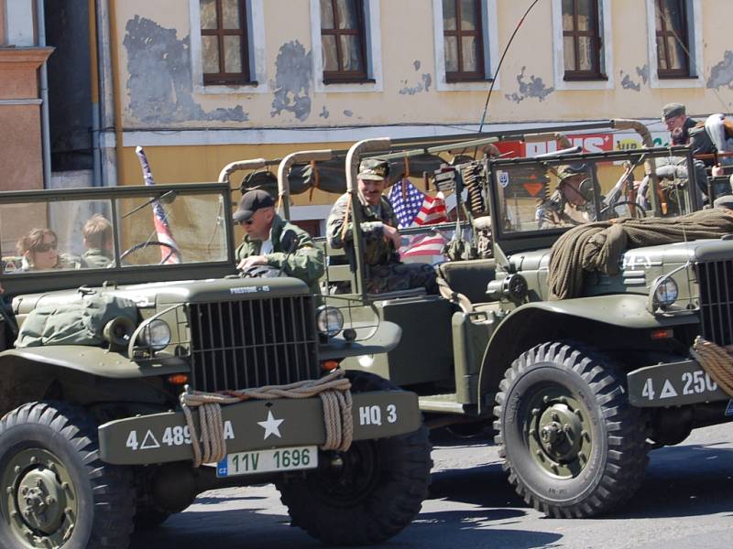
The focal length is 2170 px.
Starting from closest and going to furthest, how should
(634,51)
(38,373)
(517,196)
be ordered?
(38,373) → (517,196) → (634,51)

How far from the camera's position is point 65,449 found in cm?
937

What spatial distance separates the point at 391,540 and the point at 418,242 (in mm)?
4671

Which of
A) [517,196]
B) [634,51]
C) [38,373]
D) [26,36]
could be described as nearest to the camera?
[38,373]

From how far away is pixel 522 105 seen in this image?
95.8 ft

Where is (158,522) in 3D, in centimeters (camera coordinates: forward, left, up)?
(1220, 117, -140)

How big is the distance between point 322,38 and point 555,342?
16.0 metres

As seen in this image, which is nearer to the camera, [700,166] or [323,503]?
[323,503]

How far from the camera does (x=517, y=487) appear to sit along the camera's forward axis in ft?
38.5

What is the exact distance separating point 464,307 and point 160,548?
2736 mm

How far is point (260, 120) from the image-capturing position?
1049 inches

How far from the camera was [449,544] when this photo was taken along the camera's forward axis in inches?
416

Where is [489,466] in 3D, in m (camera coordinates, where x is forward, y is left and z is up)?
(14.71, -0.84, -1.30)

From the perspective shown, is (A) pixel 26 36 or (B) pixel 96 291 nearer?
(B) pixel 96 291

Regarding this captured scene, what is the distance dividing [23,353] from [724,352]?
3.70 m

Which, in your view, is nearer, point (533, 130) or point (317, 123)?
point (533, 130)

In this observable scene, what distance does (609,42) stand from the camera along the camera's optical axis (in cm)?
2995

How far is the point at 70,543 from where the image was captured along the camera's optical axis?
370 inches

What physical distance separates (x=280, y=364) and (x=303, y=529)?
1245 mm

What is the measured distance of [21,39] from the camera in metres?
23.9

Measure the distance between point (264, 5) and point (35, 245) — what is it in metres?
15.5

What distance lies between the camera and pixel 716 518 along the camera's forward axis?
10.9 meters

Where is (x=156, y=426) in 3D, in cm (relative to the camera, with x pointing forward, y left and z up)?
(933, 91, -66)
